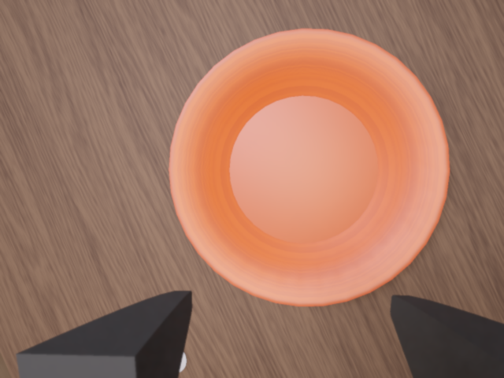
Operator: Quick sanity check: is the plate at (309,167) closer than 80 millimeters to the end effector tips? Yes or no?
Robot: No.
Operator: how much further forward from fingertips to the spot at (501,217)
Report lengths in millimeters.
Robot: 151 millimeters.
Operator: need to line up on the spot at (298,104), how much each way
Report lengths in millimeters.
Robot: Right: 19 millimeters / up: 59 millimeters.
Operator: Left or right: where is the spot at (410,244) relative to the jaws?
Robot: Right.
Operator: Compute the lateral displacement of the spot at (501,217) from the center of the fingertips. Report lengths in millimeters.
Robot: Right: 162 millimeters.
